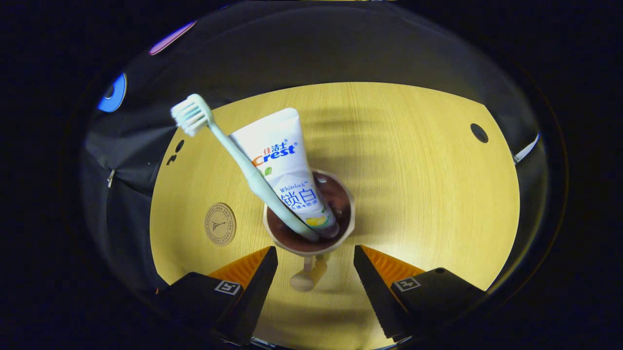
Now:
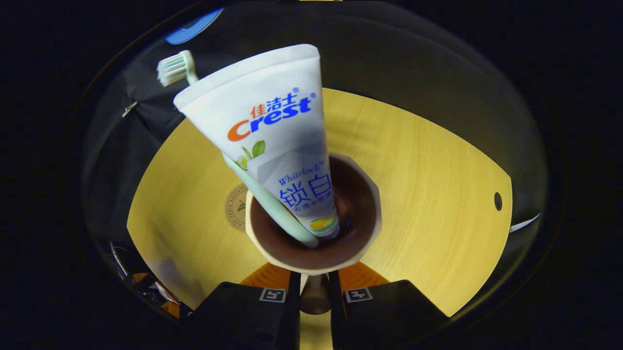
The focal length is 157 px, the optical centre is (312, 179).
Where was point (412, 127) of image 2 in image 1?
[357, 87]
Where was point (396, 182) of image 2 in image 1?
[359, 149]
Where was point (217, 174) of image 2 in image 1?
[194, 205]
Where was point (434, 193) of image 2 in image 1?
[411, 145]
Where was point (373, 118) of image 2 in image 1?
[311, 95]
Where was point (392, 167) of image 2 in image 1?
[348, 135]
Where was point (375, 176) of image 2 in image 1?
[331, 151]
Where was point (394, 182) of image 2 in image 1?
[356, 149]
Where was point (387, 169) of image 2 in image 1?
[342, 139]
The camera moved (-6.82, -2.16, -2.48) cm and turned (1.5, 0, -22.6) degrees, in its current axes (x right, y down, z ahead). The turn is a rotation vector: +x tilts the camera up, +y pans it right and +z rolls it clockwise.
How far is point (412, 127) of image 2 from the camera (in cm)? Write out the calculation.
Match in image 1: (357, 87)
Lens distortion: too large to triangulate
Depth by eye ≈ 30.6 cm
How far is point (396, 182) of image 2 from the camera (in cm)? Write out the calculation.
Match in image 1: (359, 149)
Lens distortion: too large to triangulate
Depth by eye ≈ 25.7 cm
